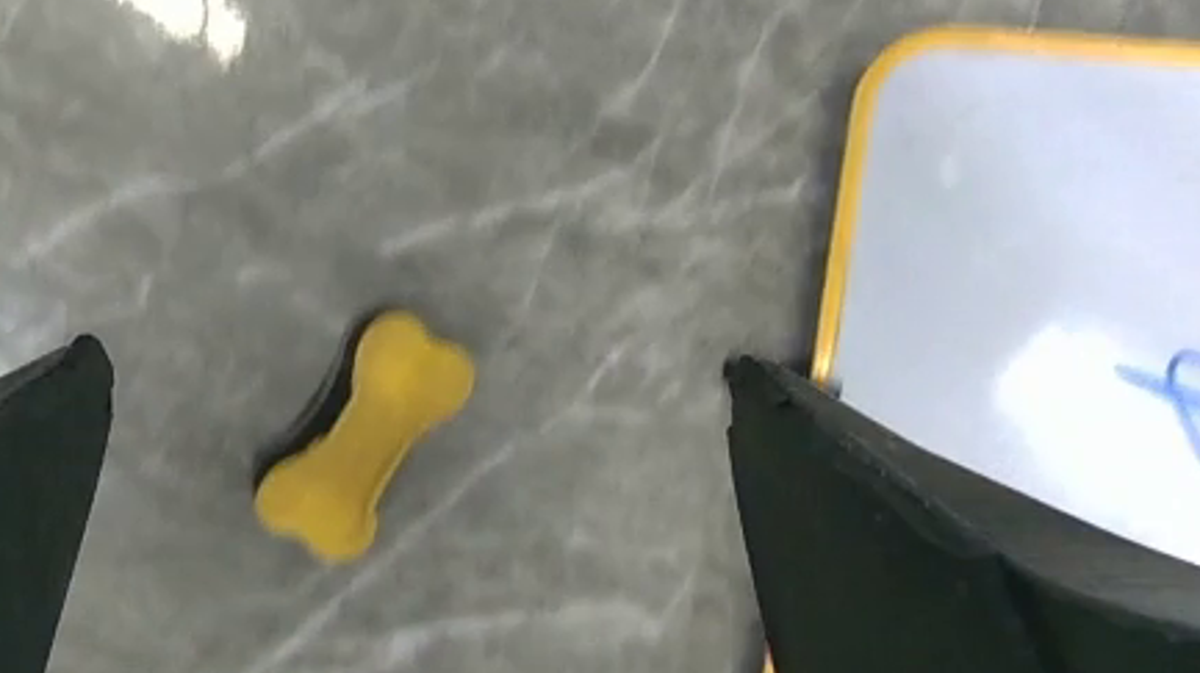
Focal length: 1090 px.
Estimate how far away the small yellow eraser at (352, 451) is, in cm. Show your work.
True span ~ 7.2 cm
Edges: (295, 538), (432, 333)
Apparent span = sqrt((432 - 295)**2 + (538 - 333)**2) = 247 px
Distance = focal length * true span / apparent span = 1090 * 7.2 / 247 = 31.8 cm
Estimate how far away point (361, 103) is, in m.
0.321
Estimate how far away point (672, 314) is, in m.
0.358
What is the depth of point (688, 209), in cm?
35.4
